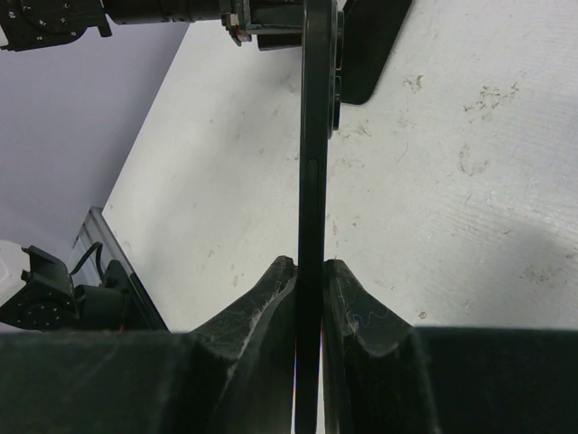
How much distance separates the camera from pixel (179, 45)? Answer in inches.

29.0 in

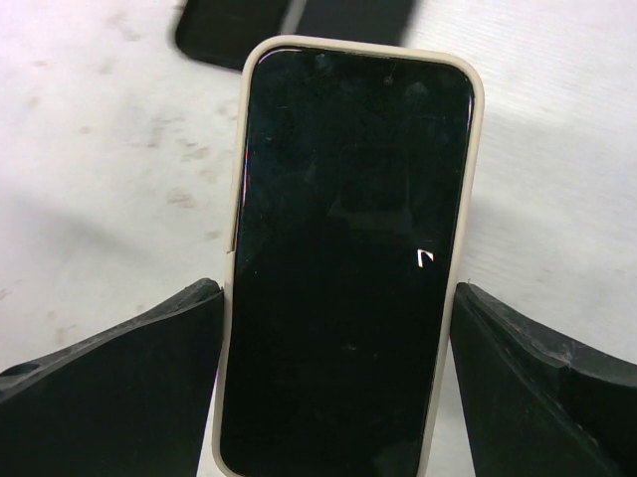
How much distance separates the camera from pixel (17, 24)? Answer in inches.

14.2 in

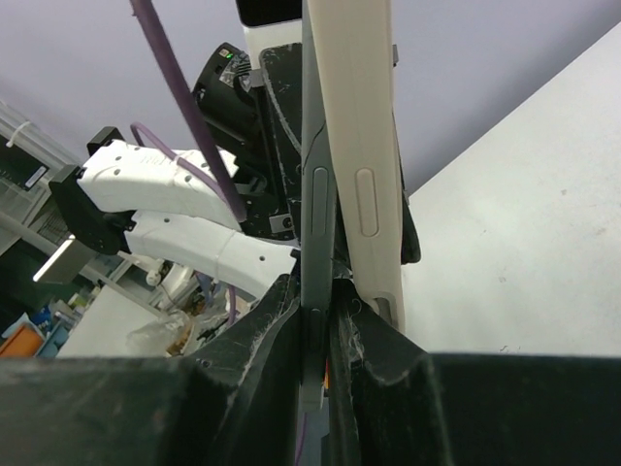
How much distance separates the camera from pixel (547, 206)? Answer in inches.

18.2 in

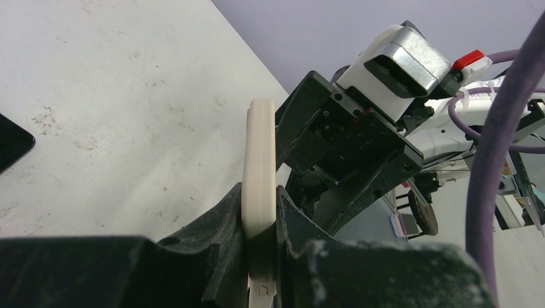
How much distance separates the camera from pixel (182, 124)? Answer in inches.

18.2 in

